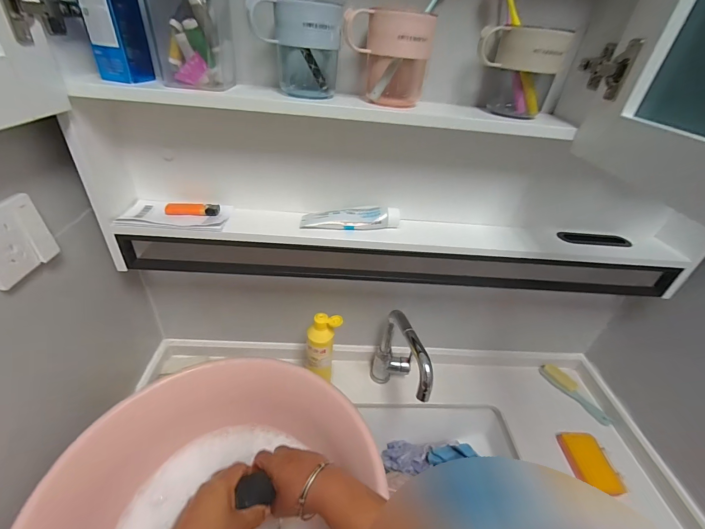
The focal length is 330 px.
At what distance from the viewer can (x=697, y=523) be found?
557 millimetres

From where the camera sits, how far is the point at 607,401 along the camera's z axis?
73.0 cm

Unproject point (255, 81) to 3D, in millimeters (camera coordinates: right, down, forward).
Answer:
(-141, -266, 483)

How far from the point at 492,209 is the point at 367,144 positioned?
29.1cm

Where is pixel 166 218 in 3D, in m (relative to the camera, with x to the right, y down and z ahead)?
(-0.293, -0.072, 0.523)

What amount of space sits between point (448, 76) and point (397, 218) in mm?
229

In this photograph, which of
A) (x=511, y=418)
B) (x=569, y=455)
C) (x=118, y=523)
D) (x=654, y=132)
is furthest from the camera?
(x=511, y=418)

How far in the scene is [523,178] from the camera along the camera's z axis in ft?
1.814

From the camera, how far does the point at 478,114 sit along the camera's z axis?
0.497m

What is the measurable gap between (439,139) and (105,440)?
0.735 m

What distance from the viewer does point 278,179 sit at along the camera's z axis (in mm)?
723

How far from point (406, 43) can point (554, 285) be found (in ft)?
1.652

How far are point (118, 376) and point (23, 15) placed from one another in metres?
0.547

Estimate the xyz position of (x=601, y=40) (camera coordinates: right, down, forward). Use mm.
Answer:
(330, -297, 441)

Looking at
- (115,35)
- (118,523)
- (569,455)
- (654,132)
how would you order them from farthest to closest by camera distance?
(569,455) > (118,523) > (115,35) > (654,132)

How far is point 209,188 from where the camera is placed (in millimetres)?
650

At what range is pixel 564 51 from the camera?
16.00 inches

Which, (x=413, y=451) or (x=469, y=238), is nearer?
(x=469, y=238)

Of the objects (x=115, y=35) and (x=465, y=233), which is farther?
(x=465, y=233)

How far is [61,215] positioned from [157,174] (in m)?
0.153

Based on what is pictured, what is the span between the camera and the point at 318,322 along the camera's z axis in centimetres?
61.4

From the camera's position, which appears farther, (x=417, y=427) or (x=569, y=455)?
(x=417, y=427)

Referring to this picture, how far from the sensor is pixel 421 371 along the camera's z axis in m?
0.551
